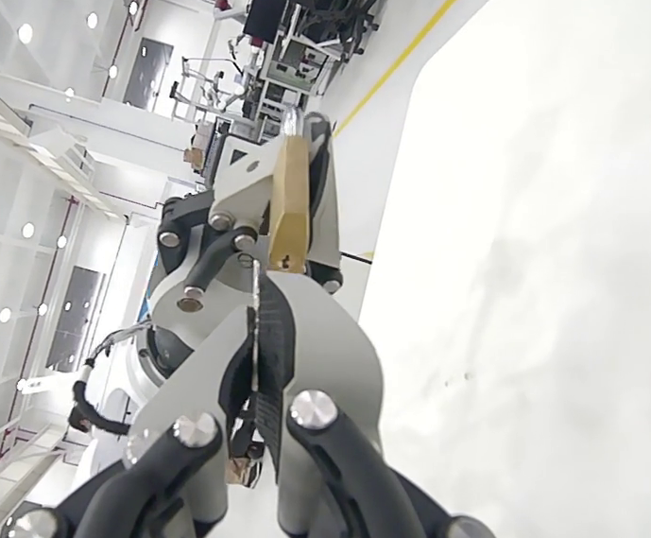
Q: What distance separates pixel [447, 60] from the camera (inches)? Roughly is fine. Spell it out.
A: twenty inches
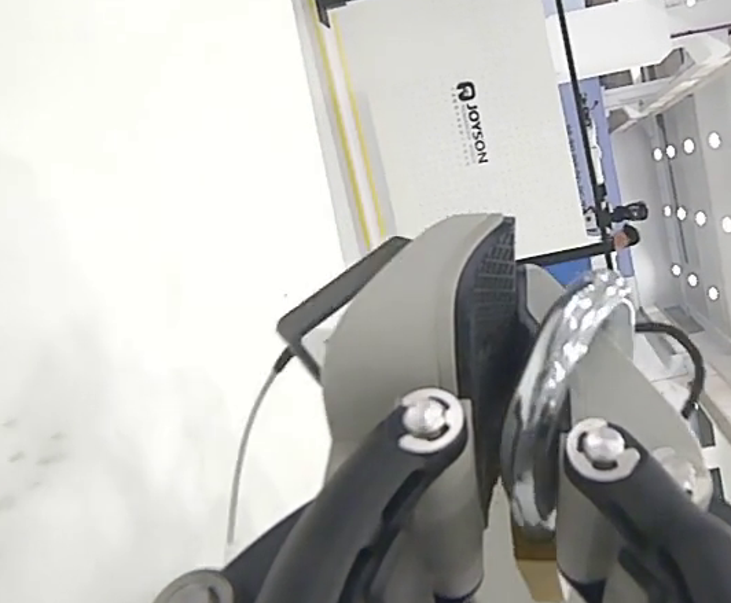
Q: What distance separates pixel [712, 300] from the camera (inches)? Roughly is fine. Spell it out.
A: two hundred sixty-eight inches
